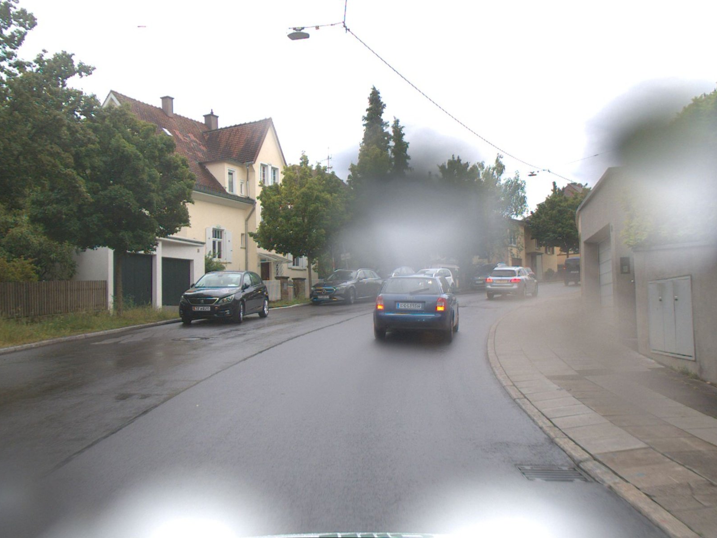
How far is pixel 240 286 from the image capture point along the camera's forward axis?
70.1ft

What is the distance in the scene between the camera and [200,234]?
36.7 metres

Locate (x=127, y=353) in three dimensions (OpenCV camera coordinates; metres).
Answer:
(-4.37, 1.52, 13.57)

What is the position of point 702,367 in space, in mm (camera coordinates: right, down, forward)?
(4505, 1227, 9612)

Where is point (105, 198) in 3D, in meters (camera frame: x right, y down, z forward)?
(-6.54, -1.73, 18.55)

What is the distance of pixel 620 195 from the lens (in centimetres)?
1273

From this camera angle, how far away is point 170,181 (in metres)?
21.0

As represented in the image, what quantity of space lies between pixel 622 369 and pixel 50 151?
11010 millimetres

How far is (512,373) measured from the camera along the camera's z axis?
1087 centimetres

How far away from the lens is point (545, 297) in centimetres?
3271

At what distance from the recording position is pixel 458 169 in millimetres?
49808

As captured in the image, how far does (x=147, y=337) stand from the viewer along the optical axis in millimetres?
16704

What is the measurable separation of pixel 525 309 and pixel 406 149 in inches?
1126

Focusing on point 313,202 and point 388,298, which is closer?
point 388,298

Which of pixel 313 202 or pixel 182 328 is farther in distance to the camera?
pixel 313 202

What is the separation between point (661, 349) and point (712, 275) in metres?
2.30

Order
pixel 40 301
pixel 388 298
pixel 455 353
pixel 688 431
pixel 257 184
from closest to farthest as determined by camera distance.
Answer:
pixel 688 431 → pixel 455 353 → pixel 388 298 → pixel 40 301 → pixel 257 184

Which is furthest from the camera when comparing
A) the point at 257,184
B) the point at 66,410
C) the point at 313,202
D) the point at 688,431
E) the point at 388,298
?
the point at 257,184

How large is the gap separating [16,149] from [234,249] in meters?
25.2

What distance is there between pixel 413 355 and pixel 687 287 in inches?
243

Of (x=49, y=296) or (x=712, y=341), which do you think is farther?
(x=49, y=296)

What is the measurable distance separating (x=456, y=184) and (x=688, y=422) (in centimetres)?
4397

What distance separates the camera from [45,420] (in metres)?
7.53
